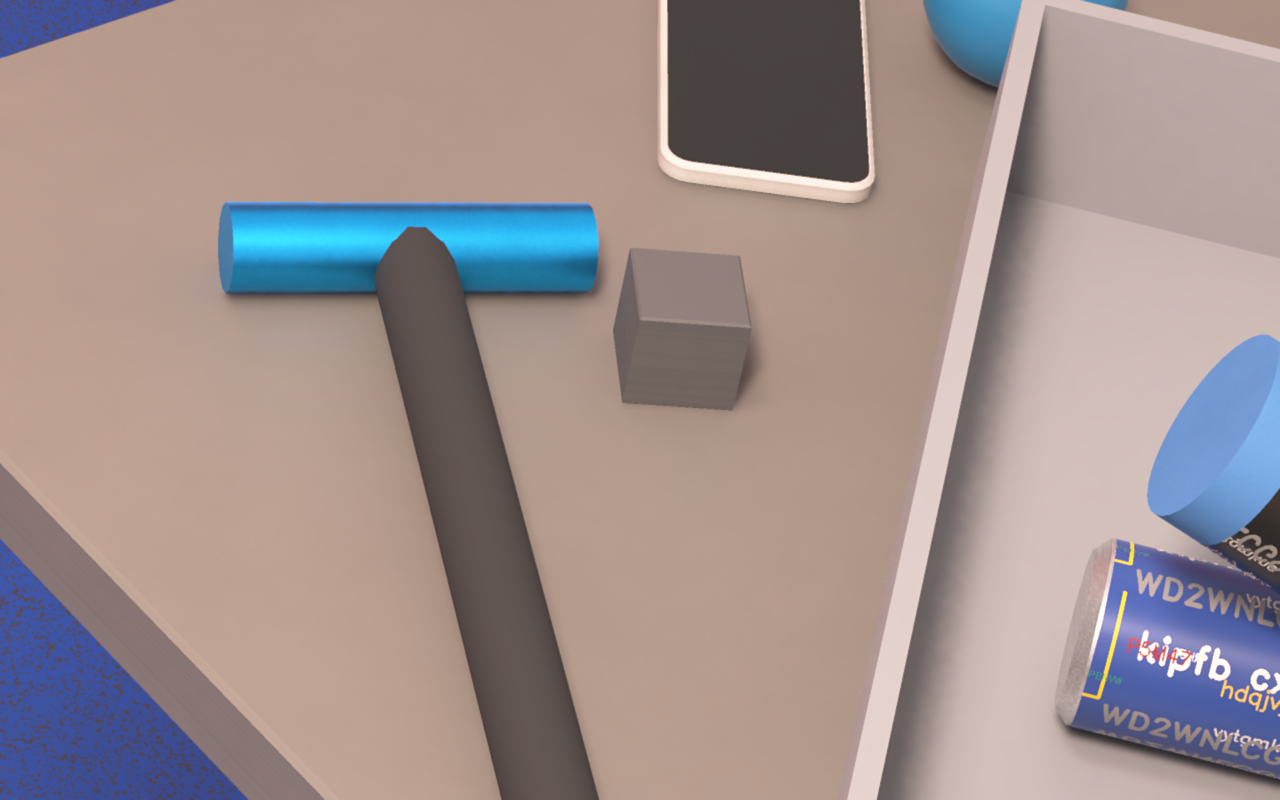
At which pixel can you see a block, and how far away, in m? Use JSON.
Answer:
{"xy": [681, 329], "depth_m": 1.363}

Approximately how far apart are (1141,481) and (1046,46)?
14.9cm

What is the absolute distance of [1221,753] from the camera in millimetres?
1278

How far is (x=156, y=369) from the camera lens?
1.358 meters

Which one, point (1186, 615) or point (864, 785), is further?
point (1186, 615)

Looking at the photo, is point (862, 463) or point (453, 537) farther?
point (862, 463)

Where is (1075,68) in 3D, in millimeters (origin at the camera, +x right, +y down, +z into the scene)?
(135, -103, 1453)

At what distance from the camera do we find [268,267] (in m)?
1.375

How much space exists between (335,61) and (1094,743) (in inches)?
13.93

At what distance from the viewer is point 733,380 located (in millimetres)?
1378

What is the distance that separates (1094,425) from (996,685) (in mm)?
124

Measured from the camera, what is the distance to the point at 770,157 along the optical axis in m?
1.470

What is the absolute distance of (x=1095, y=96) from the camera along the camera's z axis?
1458 millimetres

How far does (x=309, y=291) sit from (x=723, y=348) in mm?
125

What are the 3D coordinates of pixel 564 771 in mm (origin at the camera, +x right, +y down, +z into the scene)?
(-20, 97, 1223)

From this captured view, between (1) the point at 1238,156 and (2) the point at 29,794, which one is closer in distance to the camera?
(1) the point at 1238,156

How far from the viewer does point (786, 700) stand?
1.295m

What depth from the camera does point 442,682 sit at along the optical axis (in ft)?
4.193
